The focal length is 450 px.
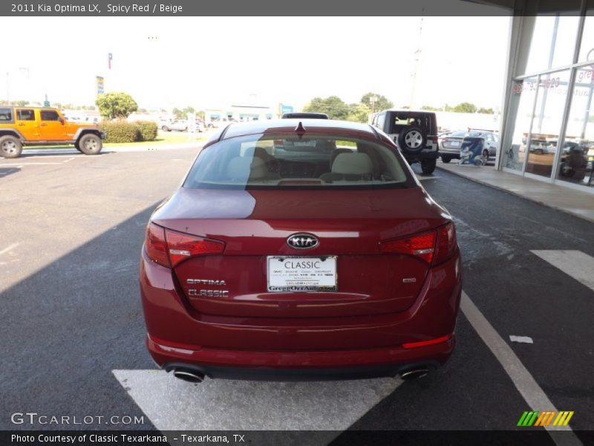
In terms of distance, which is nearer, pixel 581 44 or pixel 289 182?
pixel 289 182

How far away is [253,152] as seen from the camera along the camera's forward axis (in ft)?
9.95

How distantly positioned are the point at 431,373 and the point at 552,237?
4.89 meters

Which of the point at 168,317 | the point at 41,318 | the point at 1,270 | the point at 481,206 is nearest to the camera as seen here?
the point at 168,317

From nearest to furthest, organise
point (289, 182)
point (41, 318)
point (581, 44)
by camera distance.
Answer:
point (289, 182) → point (41, 318) → point (581, 44)

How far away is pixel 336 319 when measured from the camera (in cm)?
216

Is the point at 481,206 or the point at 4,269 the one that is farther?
the point at 481,206

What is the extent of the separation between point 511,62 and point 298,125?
52.3 feet

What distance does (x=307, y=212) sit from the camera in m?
2.21

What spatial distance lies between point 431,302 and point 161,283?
1334 millimetres

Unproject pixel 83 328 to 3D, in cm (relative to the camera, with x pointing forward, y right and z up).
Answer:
(350, -166, -82)

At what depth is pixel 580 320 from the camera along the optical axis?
3846mm

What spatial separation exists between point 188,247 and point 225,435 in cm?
104

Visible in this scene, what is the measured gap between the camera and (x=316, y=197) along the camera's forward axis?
240 centimetres

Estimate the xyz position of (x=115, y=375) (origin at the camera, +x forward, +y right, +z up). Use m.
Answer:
(2.88, -1.16, -0.98)

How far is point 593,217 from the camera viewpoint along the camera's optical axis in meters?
8.28

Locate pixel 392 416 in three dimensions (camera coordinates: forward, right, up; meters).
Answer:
(2.52, 0.54, -1.09)

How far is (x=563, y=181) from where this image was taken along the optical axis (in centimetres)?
1297

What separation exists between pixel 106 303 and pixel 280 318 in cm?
245

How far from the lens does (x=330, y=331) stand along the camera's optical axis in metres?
2.14

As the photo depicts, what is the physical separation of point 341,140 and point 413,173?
1.77ft

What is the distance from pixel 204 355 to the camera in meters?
2.18

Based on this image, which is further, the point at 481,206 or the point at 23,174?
the point at 23,174
